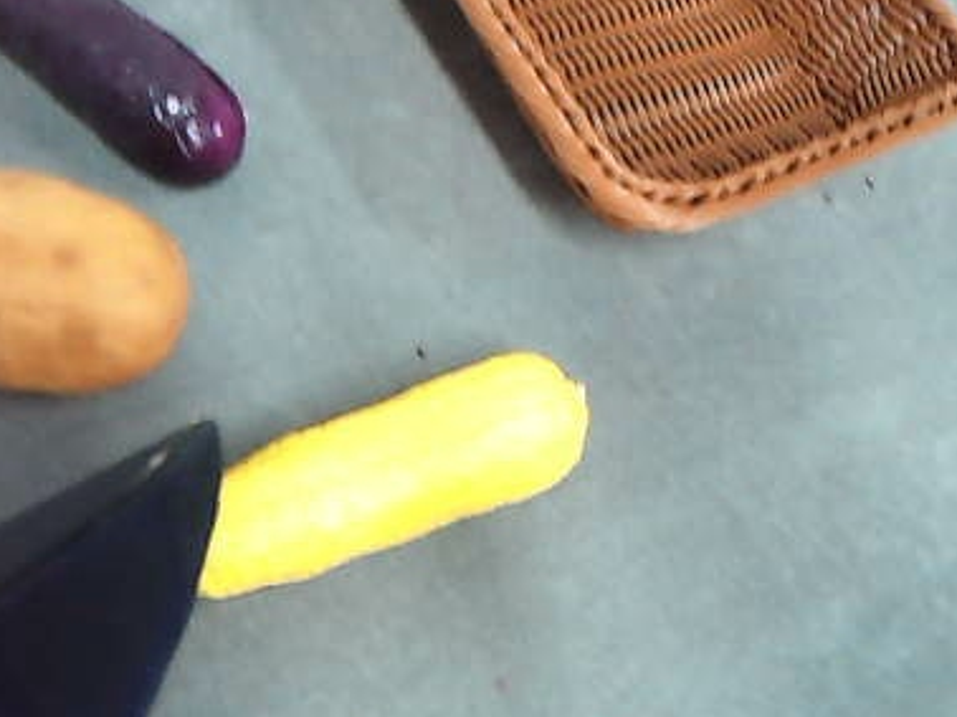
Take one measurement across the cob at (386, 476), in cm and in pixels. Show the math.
Physical span ~ 4.2 cm
Edge pixels: (362, 408), (410, 542)
Span in pixels = sqrt((410 - 362)**2 + (542 - 408)**2) = 142 px
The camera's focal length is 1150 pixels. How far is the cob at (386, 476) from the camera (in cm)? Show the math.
Distance from the camera = focal length * physical span / span in pixels = 1150 * 4.2 / 142 = 34.0 cm
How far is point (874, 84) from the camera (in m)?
0.50
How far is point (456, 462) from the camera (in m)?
0.34
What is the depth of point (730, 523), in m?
0.40
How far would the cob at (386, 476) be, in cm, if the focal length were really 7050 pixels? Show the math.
Distance from the camera = focal length * physical span / span in pixels = 7050 * 4.2 / 142 = 208.5 cm
